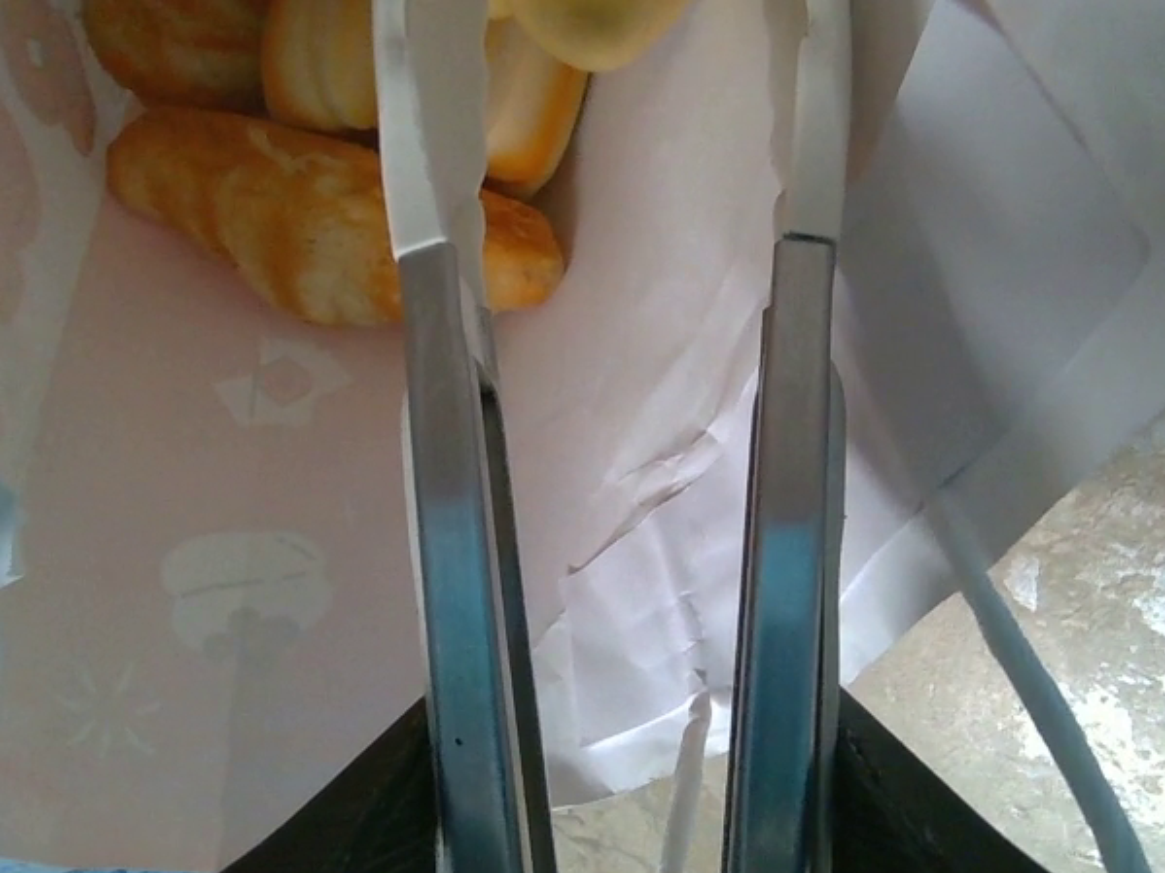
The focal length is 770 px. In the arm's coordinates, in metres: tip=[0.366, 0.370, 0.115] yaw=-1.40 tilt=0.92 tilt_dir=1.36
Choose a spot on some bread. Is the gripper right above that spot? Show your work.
Bread: pixel (187, 53)
Going straight down, the gripper lands at: (1019, 556)
Offset right in the picture ≈ -0.189 m
Offset up in the picture ≈ 0.127 m
Picture right, in the arm's axes = (cos(yaw), sin(yaw)) = (cos(-1.40), sin(-1.40)) = (0.170, -0.985)
Picture up, in the arm's axes = (-sin(yaw), cos(yaw)) = (0.985, 0.170)
Move = offset right × picture right + offset up × picture up = -0.189 × (0.170, -0.985) + 0.127 × (0.985, 0.170) = (0.093, 0.208) m
Goal = tip + move = (0.366, 0.370) + (0.093, 0.208) = (0.459, 0.578) m
Length of the move = √(0.093² + 0.208²) = 0.228 m
Lined up (within 0.02 m)? 0.228 ≥ 0.02, so no
